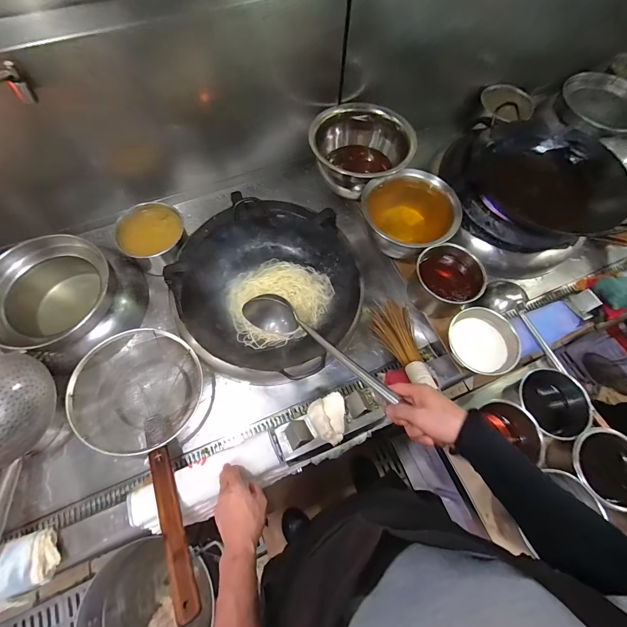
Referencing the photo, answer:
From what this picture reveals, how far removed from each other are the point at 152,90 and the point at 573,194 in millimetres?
1417

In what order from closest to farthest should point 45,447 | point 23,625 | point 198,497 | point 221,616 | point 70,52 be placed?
point 221,616
point 198,497
point 45,447
point 70,52
point 23,625

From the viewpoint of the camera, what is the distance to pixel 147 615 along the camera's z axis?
0.768 m

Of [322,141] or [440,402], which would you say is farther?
[322,141]

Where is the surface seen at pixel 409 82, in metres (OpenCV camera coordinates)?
(0.371, -0.889, 1.207)

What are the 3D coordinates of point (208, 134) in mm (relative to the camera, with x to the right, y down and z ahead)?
(-388, -663, 1159)

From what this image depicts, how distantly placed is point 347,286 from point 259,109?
76.8 cm

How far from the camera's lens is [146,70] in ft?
3.307

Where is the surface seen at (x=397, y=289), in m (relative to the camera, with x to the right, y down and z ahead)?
(0.256, -0.074, 0.957)

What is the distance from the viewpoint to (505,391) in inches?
31.51

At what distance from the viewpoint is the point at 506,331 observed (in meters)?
0.775

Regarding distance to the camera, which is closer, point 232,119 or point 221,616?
point 221,616

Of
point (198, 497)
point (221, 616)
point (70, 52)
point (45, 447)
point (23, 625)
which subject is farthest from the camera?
point (23, 625)

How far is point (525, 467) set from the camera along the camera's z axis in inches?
16.67

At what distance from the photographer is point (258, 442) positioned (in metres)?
0.708

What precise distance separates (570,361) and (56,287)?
2.160 m

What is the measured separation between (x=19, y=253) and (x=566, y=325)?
1.467 metres

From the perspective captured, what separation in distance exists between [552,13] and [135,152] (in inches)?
61.10

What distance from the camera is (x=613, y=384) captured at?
4.585 feet

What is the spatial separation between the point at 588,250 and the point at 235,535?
1282 mm

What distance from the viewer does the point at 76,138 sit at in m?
1.042

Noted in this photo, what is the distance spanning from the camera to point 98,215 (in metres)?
1.185

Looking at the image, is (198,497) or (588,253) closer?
(198,497)
